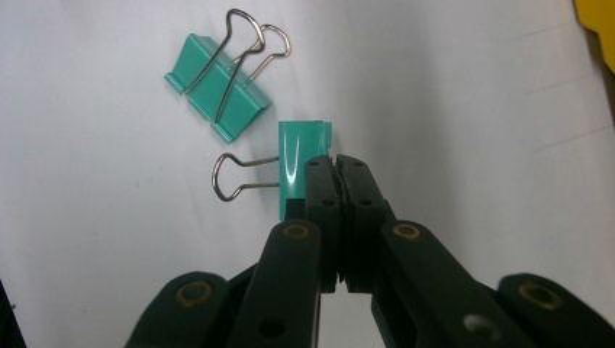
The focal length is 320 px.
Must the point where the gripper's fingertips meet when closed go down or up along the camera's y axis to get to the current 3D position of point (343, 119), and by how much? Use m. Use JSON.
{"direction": "up", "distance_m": 0.034}

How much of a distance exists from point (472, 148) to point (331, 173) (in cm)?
10.1

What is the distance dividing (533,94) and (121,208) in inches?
8.61

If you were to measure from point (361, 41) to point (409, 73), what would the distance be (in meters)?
0.029

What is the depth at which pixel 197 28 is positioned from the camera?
14.8 centimetres

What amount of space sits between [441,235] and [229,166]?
11.6 centimetres

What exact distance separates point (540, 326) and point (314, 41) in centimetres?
14.2

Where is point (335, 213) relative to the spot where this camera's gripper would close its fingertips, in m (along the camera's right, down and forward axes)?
(-0.001, 0.004, -0.031)

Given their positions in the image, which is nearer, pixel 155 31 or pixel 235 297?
pixel 235 297

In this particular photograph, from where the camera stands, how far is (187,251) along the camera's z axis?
0.501 feet

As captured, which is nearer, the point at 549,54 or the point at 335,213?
the point at 335,213

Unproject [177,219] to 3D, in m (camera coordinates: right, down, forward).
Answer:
(-0.062, 0.022, 0.151)

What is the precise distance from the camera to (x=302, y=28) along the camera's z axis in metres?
0.154

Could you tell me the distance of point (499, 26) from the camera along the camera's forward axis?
165mm

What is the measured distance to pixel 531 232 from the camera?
0.173m

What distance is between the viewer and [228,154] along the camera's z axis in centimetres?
15.2

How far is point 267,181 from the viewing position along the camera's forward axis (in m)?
0.155

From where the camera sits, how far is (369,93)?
159 mm

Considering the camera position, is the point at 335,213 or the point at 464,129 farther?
the point at 464,129

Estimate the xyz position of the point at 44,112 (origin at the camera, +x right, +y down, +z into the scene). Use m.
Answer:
(-0.119, -0.028, 0.142)

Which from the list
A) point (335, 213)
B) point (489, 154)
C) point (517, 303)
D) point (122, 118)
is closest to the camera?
point (517, 303)

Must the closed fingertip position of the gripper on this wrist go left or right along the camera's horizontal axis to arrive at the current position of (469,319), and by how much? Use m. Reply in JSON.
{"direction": "right", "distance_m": 0.017}

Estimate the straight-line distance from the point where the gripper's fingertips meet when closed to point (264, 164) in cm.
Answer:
5.3

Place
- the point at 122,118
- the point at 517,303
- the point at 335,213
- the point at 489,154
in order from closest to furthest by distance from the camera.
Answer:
1. the point at 517,303
2. the point at 335,213
3. the point at 122,118
4. the point at 489,154

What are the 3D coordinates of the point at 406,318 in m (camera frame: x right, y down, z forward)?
(0.021, 0.030, 0.065)

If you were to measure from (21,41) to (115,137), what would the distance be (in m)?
0.057

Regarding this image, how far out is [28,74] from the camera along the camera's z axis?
141 mm
